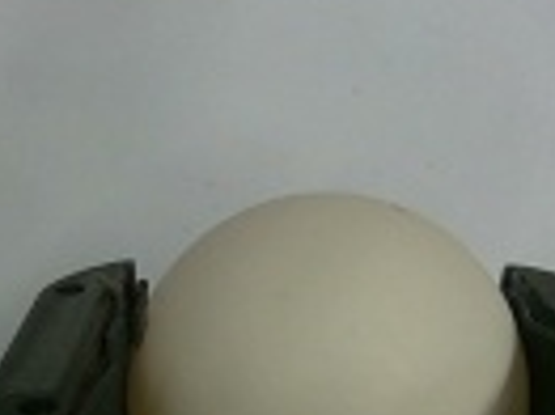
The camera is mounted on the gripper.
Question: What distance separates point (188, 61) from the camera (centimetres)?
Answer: 17.4 centimetres

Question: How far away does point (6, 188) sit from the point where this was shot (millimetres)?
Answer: 160 millimetres

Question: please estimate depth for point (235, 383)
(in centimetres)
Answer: 7.3 centimetres

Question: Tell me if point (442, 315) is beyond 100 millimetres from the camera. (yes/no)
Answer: No

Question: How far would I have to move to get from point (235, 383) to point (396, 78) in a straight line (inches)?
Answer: 4.6 inches

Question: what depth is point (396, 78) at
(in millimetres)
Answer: 181 millimetres

